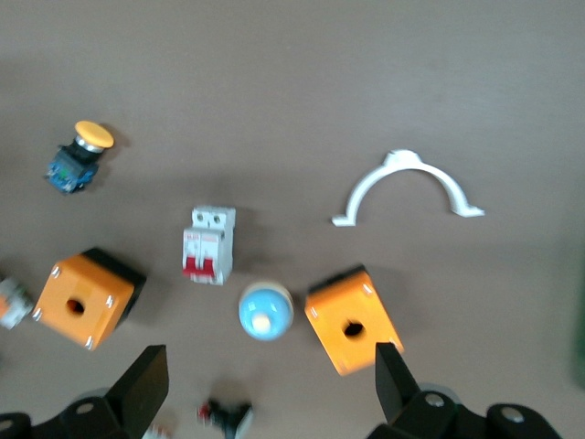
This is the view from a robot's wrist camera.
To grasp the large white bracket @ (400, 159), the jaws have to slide right.
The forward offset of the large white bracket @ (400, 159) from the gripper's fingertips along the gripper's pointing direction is 21.0 centimetres.
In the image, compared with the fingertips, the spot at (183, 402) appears lower.
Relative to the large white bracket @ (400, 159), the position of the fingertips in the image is lower.
